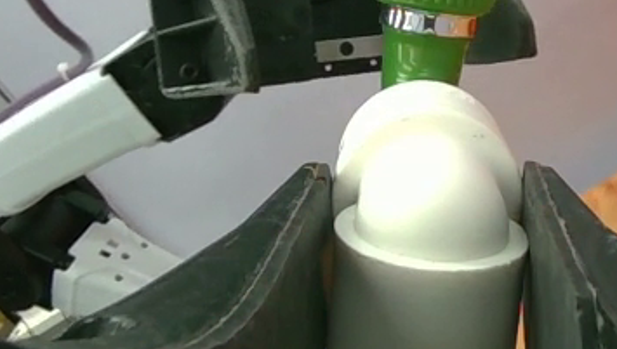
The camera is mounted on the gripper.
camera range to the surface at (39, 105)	49.7 cm
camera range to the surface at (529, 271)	11.9 cm
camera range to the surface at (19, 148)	51.4 cm
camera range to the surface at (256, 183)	88.4 cm
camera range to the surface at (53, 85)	51.8 cm
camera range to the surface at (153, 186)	90.1 cm
